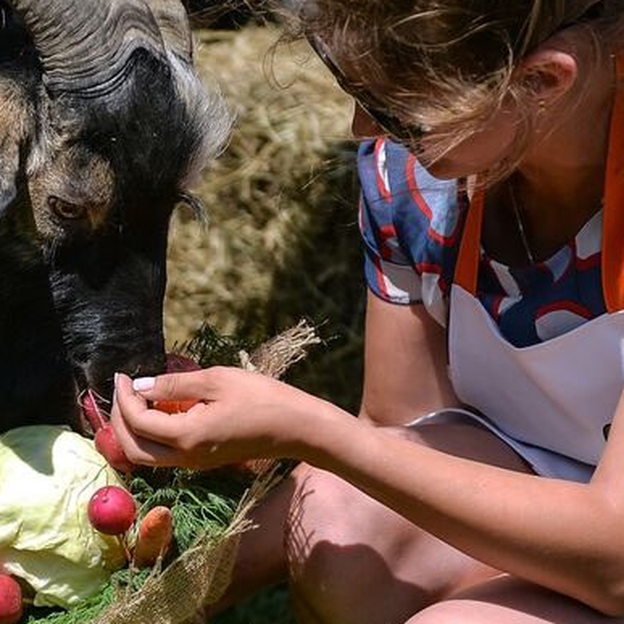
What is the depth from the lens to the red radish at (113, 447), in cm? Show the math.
Edge pixels: (102, 426), (128, 474)
Physical span across the view ≈ 10.0 cm
Apparent span = √((128 − 102)² + (474 − 426)²) = 55 px
Focal length ≈ 1460 px
Depth = focal length × physical span / apparent span = 1460 × 10.0 / 55 = 265.5 cm
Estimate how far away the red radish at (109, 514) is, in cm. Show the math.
Edge pixels: (112, 485), (112, 536)
Physical span across the view ≈ 8.8 cm
Apparent span = 536 − 485 = 51 px
Depth = focal length × physical span / apparent span = 1460 × 8.8 / 51 = 251.9 cm
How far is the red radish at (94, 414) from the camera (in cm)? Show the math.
Edge pixels: (82, 394), (102, 428)
Physical span across the view ≈ 7.9 cm
Apparent span = √((102 − 82)² + (428 − 394)²) = 39 px
Depth = focal length × physical span / apparent span = 1460 × 7.9 / 39 = 295.7 cm
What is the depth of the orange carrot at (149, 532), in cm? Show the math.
Edge pixels: (162, 505), (144, 567)
Physical span across the view ≈ 11.4 cm
Apparent span = √((162 − 144)² + (567 − 505)²) = 65 px
Depth = focal length × physical span / apparent span = 1460 × 11.4 / 65 = 256.1 cm
